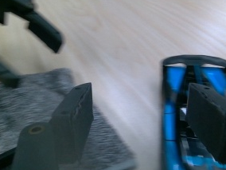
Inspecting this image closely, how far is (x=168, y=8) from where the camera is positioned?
29.7cm

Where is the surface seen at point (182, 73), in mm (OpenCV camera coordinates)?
(69, -12, 168)

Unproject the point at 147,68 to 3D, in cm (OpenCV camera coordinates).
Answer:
(4.4, -2.1, 21.6)

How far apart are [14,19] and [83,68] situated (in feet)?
0.703

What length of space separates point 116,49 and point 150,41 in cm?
5.2

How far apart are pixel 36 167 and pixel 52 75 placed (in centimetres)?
16.2

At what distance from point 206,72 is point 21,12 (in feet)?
0.613

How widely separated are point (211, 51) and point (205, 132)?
0.179 m

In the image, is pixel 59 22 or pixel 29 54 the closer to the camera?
pixel 29 54

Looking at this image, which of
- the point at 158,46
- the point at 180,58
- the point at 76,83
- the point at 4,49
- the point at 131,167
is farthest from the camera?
the point at 4,49

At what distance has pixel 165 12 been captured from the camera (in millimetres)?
290

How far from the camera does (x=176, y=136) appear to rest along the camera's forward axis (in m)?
0.133

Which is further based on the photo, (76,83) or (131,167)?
(76,83)

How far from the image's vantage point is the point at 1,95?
18.8 centimetres

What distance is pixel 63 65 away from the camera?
24.2 cm

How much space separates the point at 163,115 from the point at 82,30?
0.206 m

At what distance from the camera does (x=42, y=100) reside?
0.599ft

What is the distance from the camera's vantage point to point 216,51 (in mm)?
218

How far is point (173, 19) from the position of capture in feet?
0.903

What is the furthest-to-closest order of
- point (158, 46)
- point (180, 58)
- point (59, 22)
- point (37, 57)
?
1. point (59, 22)
2. point (37, 57)
3. point (158, 46)
4. point (180, 58)

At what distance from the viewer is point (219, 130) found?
67 millimetres

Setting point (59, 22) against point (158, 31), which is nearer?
point (158, 31)

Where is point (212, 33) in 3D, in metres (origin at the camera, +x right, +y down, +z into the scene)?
(0.145, -0.074, 0.240)
